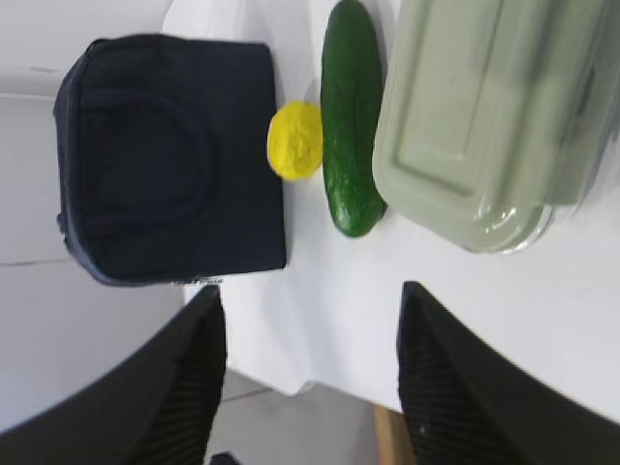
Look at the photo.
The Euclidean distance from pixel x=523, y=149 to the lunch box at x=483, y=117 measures 2 cm.
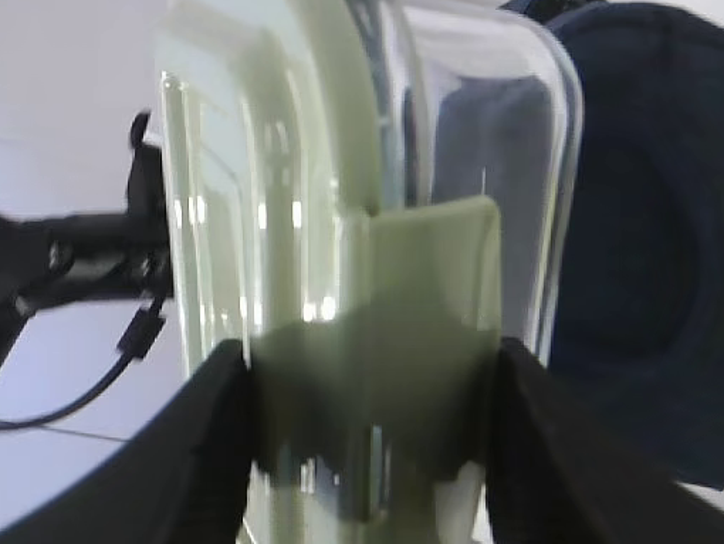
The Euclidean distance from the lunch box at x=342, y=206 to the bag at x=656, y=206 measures 28 cm.
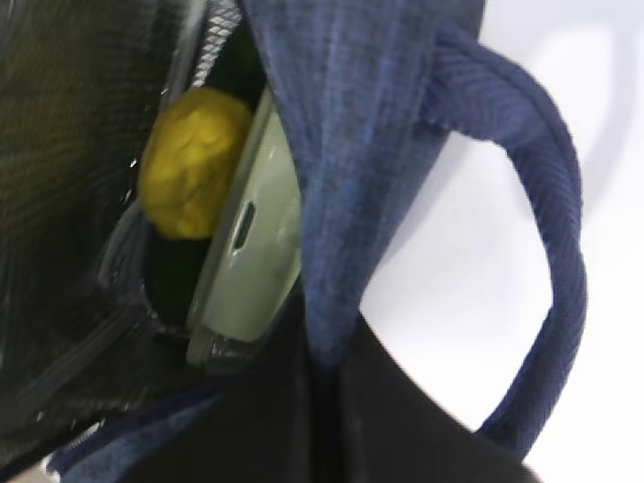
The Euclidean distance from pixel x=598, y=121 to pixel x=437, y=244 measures 9 cm.
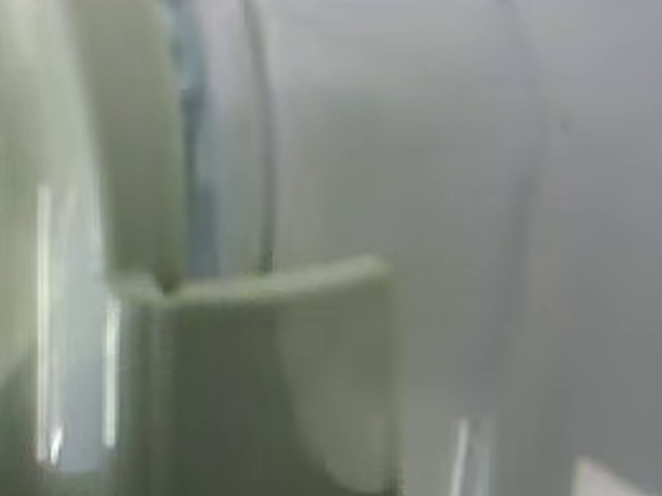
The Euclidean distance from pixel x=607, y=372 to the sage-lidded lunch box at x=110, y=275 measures 6 cm.
